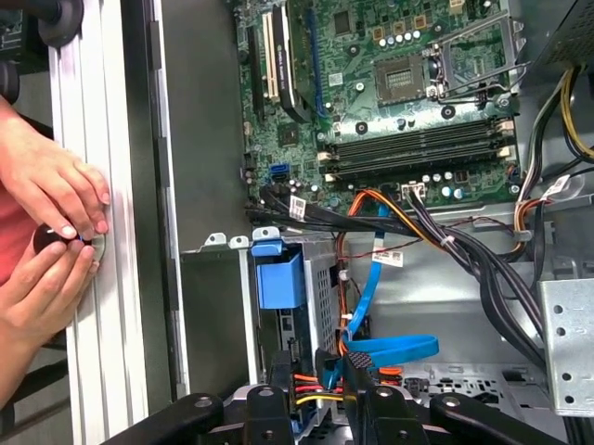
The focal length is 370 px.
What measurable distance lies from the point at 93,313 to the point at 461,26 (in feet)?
1.695

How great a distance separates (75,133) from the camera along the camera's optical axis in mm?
486

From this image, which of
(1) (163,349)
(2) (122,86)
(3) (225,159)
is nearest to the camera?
(1) (163,349)

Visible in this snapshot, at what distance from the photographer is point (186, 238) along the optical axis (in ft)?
0.787

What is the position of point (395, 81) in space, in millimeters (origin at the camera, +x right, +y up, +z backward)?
(91, 131, -331)

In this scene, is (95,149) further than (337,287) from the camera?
Yes

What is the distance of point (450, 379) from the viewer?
12.38 inches

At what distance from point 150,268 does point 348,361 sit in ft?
0.448

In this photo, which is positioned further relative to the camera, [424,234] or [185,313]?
[424,234]

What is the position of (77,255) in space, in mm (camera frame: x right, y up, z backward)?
(-255, -34, -430)

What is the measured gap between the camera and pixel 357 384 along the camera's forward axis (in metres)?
0.128

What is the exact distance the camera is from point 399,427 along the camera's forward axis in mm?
93

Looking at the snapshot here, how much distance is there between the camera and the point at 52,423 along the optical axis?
51.29 inches

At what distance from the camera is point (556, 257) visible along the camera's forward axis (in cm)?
23.6

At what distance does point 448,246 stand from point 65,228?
1.290 feet

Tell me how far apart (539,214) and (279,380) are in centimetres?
20.8

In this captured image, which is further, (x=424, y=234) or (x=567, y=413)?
(x=424, y=234)

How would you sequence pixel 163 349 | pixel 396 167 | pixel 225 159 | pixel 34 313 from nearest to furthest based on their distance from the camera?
pixel 163 349 < pixel 396 167 < pixel 225 159 < pixel 34 313

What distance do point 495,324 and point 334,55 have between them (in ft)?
0.896

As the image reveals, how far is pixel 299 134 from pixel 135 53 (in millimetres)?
168

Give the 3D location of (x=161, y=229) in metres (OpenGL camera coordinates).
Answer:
(-0.082, -0.002, -0.226)

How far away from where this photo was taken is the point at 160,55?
233 mm

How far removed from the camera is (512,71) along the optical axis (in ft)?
0.950
